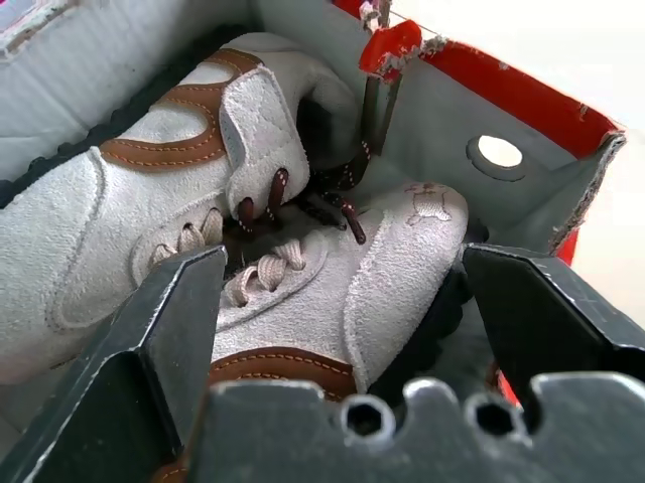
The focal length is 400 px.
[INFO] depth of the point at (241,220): 14 cm
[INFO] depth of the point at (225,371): 11 cm
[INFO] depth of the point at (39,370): 12 cm
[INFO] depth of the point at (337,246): 13 cm
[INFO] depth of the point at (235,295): 12 cm
